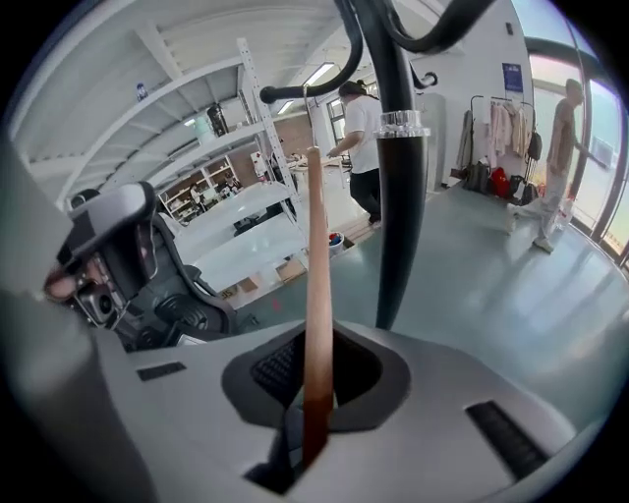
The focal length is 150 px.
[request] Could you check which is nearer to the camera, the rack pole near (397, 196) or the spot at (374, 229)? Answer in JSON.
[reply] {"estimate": "rack pole near (397, 196)"}
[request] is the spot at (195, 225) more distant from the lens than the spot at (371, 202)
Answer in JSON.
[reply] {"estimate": false}
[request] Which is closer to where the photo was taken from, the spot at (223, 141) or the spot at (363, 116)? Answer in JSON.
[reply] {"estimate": "spot at (223, 141)"}
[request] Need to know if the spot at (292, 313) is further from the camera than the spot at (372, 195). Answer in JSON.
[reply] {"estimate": false}
